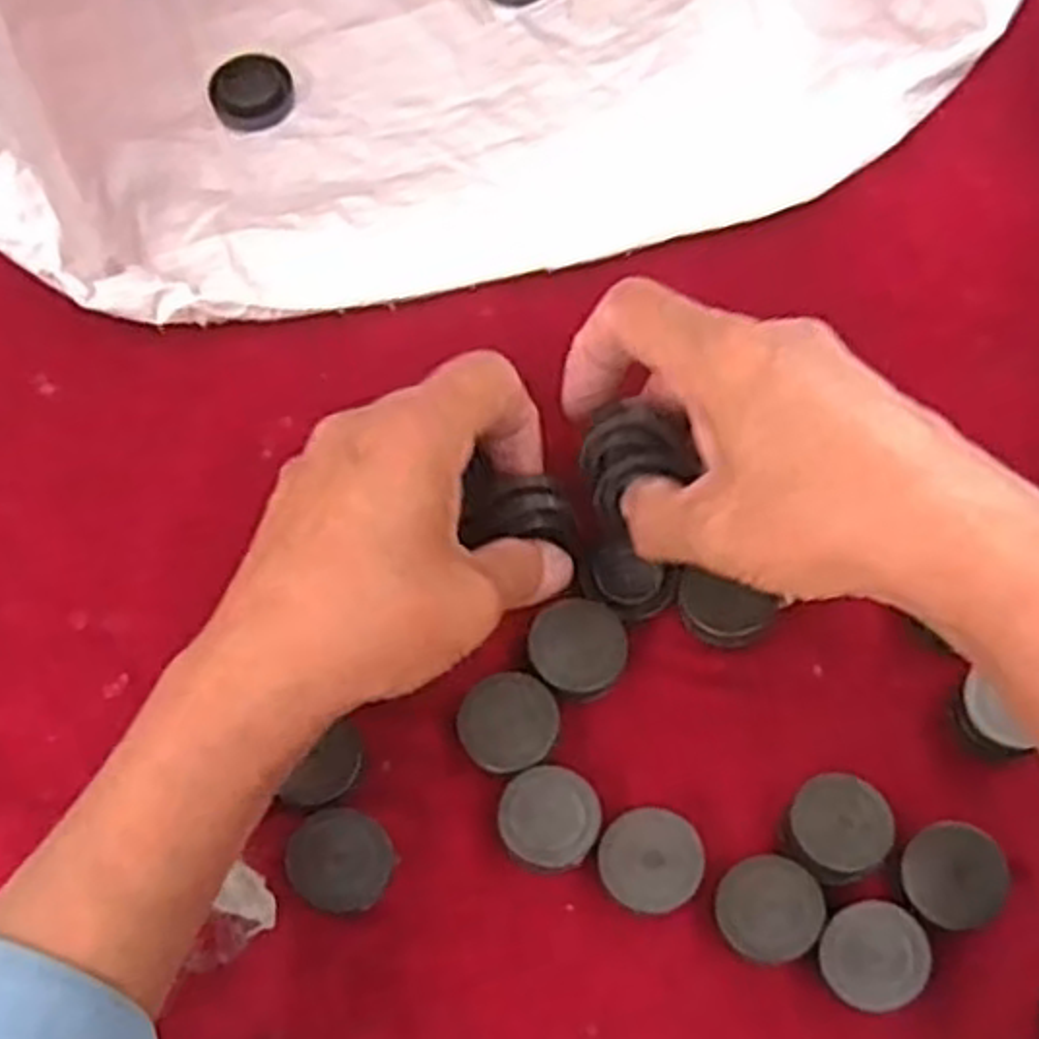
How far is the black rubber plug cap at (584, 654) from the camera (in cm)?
38.7
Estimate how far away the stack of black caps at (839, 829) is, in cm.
36.8
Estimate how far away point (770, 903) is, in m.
0.353
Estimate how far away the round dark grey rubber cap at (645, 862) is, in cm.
36.7
